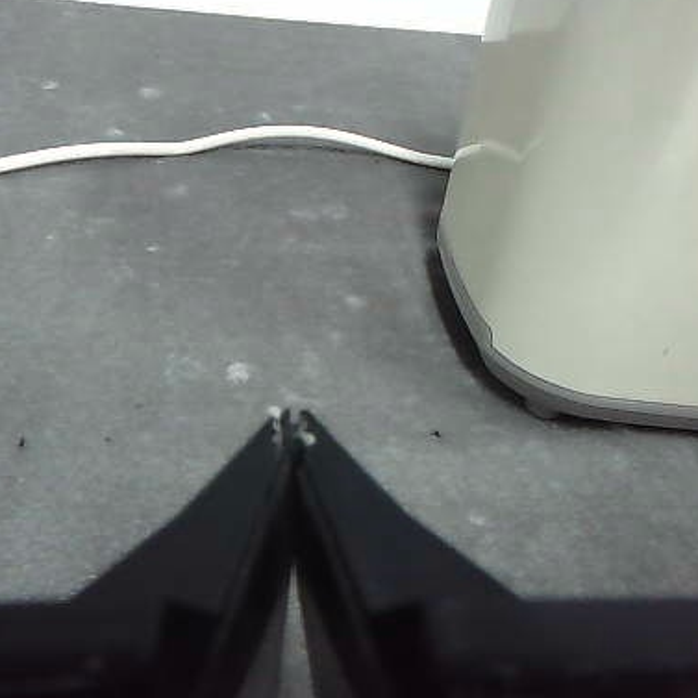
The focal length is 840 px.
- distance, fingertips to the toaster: 0.179 metres.
